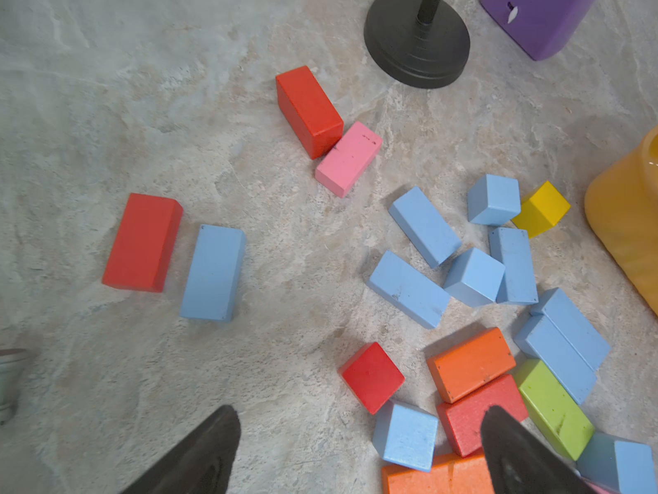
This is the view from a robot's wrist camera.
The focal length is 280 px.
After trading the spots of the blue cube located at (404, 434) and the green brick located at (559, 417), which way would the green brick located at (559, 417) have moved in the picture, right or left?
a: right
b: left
b
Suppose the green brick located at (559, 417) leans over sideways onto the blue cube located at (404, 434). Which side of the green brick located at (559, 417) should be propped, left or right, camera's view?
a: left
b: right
a
